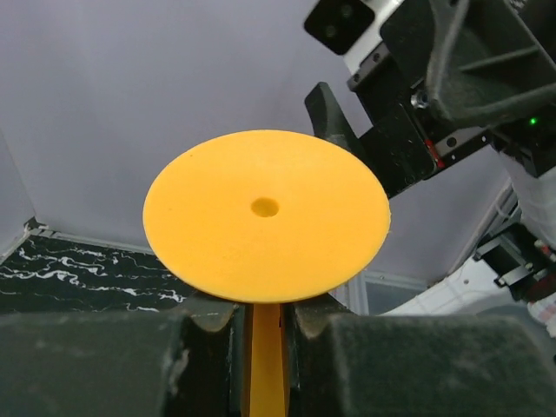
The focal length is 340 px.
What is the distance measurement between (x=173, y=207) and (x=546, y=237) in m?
0.48

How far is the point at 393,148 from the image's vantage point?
225mm

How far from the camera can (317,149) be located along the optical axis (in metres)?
0.12

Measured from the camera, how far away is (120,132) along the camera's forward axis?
0.66 meters

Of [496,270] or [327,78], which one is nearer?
[496,270]

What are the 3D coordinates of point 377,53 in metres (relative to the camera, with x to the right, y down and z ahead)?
(0.072, -0.107, 0.230)

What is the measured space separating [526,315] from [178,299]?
0.76 meters

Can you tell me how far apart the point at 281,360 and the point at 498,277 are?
1.502 ft

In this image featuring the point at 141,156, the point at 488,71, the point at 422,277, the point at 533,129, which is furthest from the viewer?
the point at 422,277

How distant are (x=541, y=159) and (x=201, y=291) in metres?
0.32

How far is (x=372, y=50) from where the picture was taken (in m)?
0.23

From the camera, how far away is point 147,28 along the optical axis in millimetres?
525

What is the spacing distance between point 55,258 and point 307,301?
2.737 ft

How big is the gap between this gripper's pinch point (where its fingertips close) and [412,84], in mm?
142

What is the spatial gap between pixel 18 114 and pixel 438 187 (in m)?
0.84

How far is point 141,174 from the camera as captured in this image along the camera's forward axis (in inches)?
28.07

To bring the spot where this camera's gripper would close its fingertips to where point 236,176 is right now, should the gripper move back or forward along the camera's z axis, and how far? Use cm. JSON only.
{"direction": "back", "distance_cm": 3.7}

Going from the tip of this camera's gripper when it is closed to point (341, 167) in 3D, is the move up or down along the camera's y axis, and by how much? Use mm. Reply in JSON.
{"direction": "up", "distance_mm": 33}

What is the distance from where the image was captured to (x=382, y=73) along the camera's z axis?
9.34 inches

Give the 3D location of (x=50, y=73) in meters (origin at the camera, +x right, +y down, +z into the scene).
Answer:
(-0.396, -0.246, 0.602)

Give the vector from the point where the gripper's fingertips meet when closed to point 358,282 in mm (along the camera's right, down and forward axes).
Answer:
(202, 147, 634)

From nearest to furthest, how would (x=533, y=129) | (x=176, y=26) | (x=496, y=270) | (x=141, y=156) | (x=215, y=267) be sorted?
1. (x=215, y=267)
2. (x=533, y=129)
3. (x=496, y=270)
4. (x=176, y=26)
5. (x=141, y=156)

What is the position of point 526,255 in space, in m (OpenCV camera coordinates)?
(0.330, 0.058, 0.434)

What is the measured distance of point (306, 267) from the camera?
0.09m

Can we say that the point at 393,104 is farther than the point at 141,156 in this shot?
No

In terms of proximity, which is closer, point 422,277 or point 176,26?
point 176,26

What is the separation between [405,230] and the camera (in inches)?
28.69
